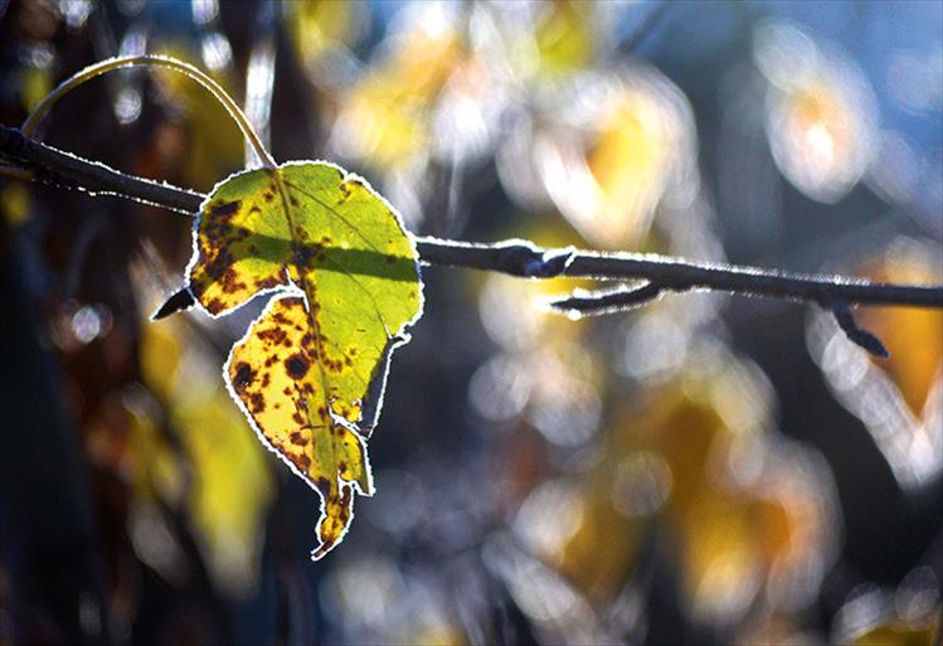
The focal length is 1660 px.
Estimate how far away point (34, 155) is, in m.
0.258
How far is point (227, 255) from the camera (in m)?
0.267
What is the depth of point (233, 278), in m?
0.269
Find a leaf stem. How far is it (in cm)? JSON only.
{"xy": [151, 62], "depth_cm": 27.8}
